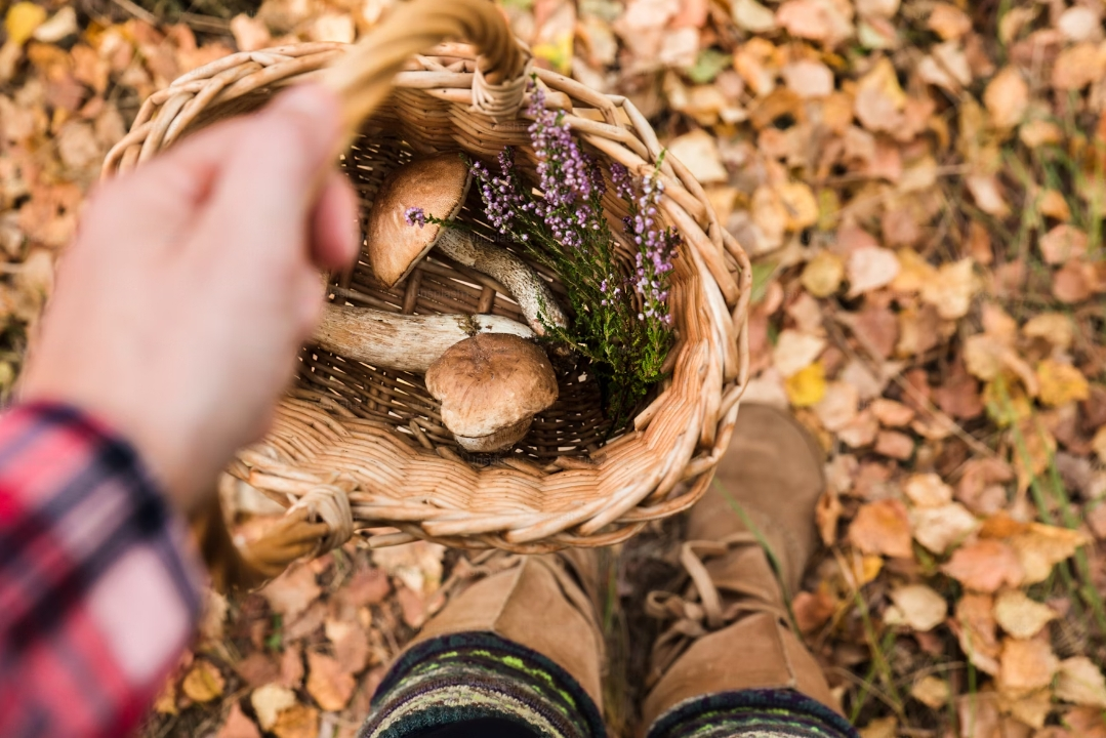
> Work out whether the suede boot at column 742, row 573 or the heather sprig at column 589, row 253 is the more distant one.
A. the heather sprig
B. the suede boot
B
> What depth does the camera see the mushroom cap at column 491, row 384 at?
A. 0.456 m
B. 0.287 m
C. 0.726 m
A
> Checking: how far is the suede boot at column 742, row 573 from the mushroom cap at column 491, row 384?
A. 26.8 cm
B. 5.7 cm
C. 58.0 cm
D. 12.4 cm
A
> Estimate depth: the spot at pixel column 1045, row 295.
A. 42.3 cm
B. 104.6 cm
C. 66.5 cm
C
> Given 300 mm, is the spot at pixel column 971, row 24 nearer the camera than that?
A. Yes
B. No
B
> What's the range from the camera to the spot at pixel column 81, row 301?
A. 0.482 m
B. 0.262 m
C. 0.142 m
B
